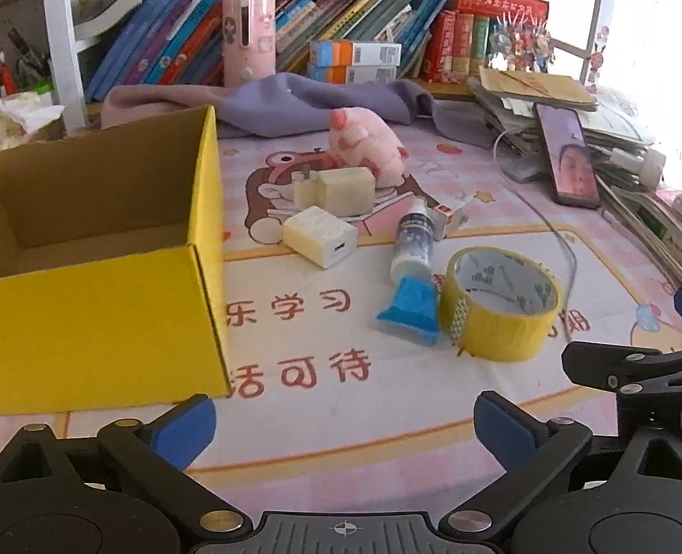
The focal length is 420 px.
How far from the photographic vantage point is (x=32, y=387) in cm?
20.7

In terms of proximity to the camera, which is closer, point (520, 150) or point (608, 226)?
point (608, 226)

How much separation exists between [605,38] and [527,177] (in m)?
0.436

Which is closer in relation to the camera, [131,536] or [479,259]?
[131,536]

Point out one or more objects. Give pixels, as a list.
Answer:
- yellow box [63, 267]

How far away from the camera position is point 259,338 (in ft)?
0.958

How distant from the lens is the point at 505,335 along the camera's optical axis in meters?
0.270

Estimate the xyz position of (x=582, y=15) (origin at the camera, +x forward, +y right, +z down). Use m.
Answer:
(0.678, 0.519, -0.578)

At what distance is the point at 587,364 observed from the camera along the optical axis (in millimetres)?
149

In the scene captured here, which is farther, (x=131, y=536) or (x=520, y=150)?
(x=520, y=150)

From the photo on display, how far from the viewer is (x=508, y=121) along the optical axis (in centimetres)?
53.8

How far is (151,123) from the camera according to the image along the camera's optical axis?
0.323 m

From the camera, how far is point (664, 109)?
926mm

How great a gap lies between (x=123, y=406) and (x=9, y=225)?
0.257 meters

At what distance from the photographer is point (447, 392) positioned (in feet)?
0.867

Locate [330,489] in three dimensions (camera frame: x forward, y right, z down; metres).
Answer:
(0.211, -0.006, 0.116)

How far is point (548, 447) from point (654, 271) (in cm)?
43.6

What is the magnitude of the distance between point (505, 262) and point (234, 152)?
0.373 metres
